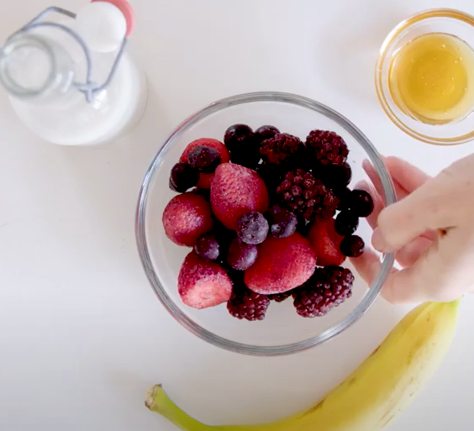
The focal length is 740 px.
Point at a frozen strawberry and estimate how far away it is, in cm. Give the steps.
Location: (281, 265)
Edge pixels: (248, 286), (310, 246)
Size in pixels = sqrt((310 - 248)^2 + (286 - 246)^2) = 74 px
Real size: about 3.7 cm
Depth = focal length * real size / size in pixels = 740 * 3.7 / 74 = 37.0 cm
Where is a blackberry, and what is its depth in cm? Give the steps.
Location: (323, 291)
Edge pixels: (296, 309), (351, 272)
Size in pixels = sqrt((351 - 296)^2 + (309 - 272)^2) = 66 px
Real size: about 3.3 cm
Depth = focal length * real size / size in pixels = 740 * 3.3 / 66 = 37.0 cm
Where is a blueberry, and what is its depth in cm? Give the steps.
Location: (204, 159)
Edge pixels: (187, 155), (220, 161)
Size in pixels = sqrt((220 - 187)^2 + (161 - 155)^2) = 34 px
Real size: about 1.7 cm
Depth = focal length * real size / size in pixels = 740 * 1.7 / 34 = 37.0 cm
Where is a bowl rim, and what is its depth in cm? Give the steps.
Location: (145, 250)
Edge pixels: (246, 354), (274, 91)
Size in pixels = sqrt((274 - 246)^2 + (354 - 91)^2) = 264 px
Real size: about 13.9 cm
Depth = focal length * real size / size in pixels = 740 * 13.9 / 264 = 39.0 cm
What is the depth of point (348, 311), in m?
0.400
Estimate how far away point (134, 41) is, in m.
0.420
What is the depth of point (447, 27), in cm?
42.8
